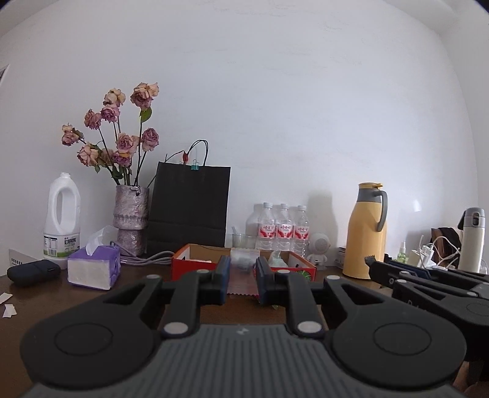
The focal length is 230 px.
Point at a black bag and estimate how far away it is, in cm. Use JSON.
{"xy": [189, 200], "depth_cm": 70.8}
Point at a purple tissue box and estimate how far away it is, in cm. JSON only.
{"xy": [97, 271], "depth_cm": 37.0}
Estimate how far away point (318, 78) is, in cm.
85.8
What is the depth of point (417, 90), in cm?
89.8
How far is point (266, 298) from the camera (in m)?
0.094
